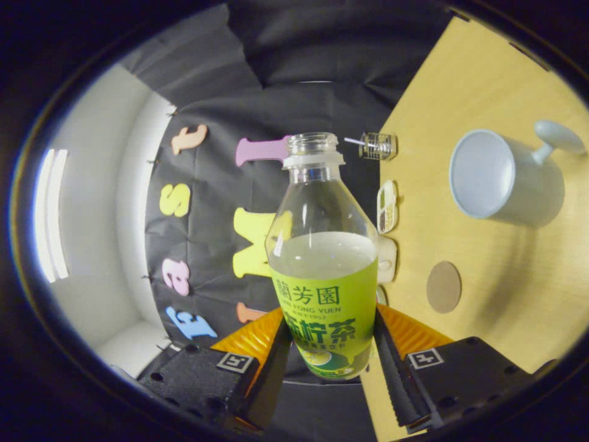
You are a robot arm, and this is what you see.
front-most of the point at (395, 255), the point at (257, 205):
the point at (395, 255)
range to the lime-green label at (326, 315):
3.5 inches
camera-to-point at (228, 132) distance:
35.4 inches
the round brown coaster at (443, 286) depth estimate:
8.8 inches
